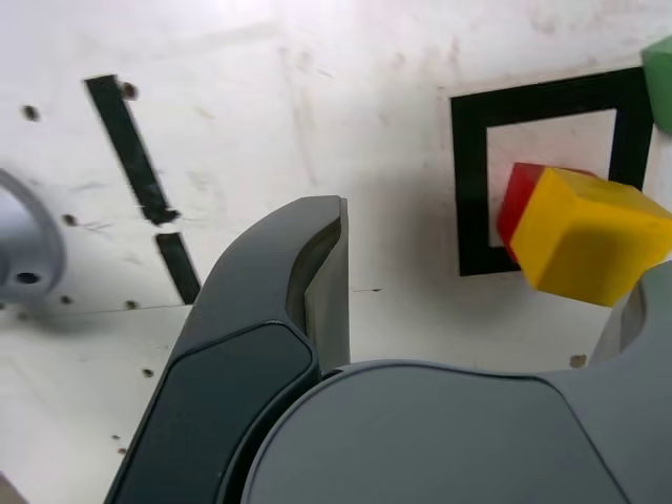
The yellow cube @ <588, 236> lies at roughly fifteen centimetres from the camera.
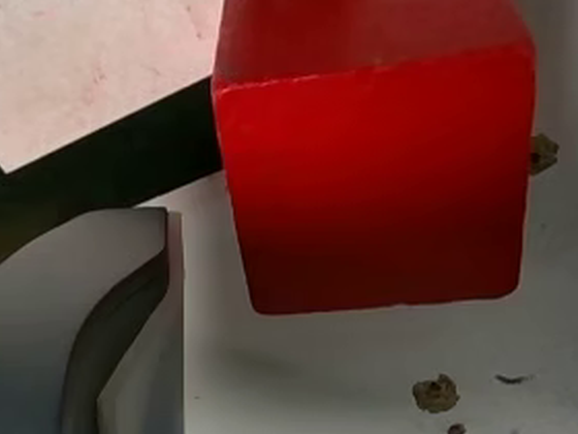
The red cube @ <376, 122> lies at roughly eleven centimetres from the camera.
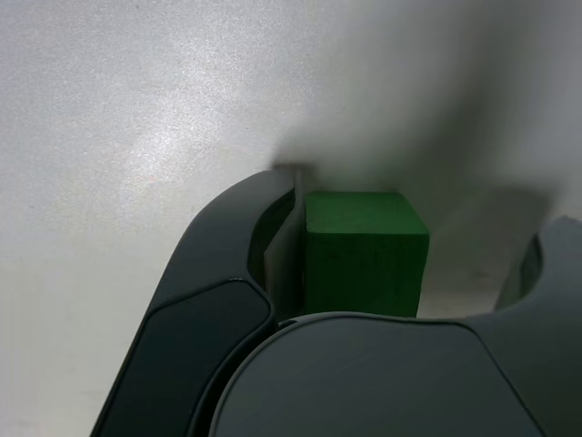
The green cube @ <363, 249> lies at roughly ten centimetres from the camera.
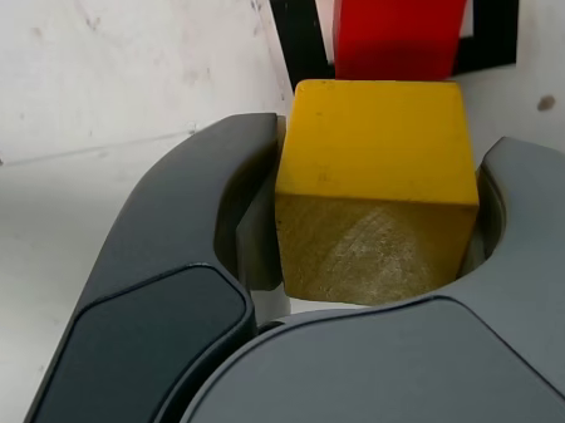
The spot at <190, 89> lies at roughly twenty-two centimetres from the camera.
